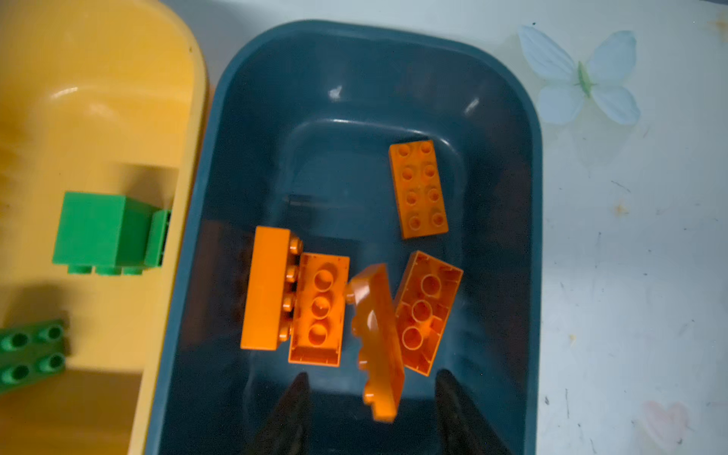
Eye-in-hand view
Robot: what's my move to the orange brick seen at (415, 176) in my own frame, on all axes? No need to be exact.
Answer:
3 centimeters right, then 4 centimeters up, then 12 centimeters forward
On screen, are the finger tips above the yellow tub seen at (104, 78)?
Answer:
No
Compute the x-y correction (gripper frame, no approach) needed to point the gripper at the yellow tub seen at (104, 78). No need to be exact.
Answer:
18 centimeters left, then 10 centimeters up
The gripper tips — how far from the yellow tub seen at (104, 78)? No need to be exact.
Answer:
Roughly 25 centimeters
